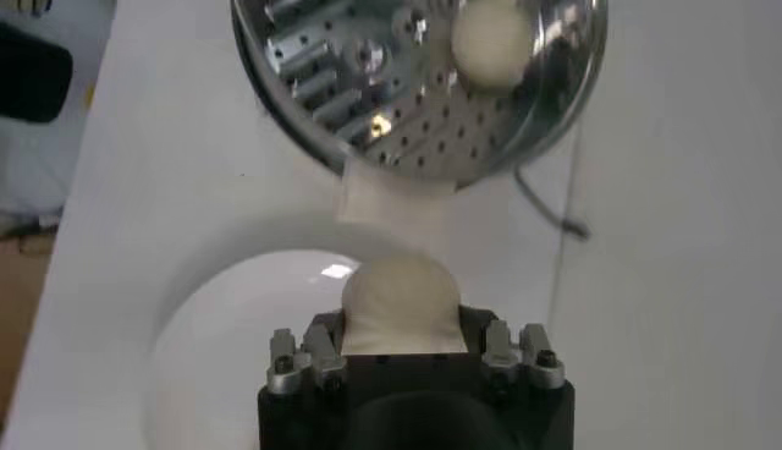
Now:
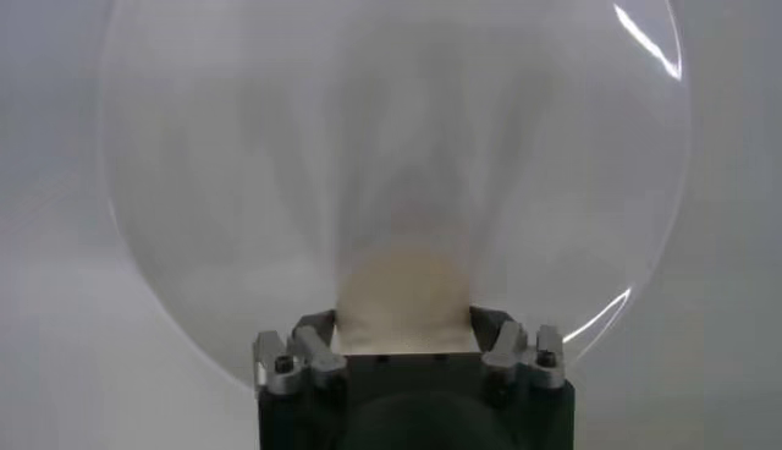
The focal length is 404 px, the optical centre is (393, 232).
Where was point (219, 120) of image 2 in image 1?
[204, 366]
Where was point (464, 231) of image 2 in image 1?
hidden
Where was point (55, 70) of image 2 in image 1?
[126, 330]
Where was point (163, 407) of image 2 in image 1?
out of view
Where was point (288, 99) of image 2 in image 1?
[241, 358]
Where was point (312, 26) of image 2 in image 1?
[261, 326]
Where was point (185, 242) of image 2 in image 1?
[168, 428]
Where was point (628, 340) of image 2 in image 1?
out of view
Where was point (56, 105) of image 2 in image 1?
[121, 347]
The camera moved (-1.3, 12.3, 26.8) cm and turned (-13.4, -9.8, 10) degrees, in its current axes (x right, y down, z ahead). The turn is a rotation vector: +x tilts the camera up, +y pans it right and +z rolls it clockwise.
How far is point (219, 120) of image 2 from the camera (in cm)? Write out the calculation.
Match in image 1: (204, 366)
Lens distortion: small
Without the rotation = (204, 366) rotated by (13.4, 9.8, -10) degrees = (305, 284)
Parallax in y = 284 − 120 = 164 px
Pixels from centre = 284 − 232 = 52 px
Depth = (focal length × move down − pixels from centre × move ahead) ÷ parallax = (404 × 12.3 − 52 × 26.8) ÷ 164 = (4969.2 − 1393.6) ÷ 164 = 3575.6 ÷ 164 = 21.8 cm
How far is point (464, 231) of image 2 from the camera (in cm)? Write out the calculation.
Match in image 1: hidden, so can't triangulate
Depth ≈ 24.6 cm
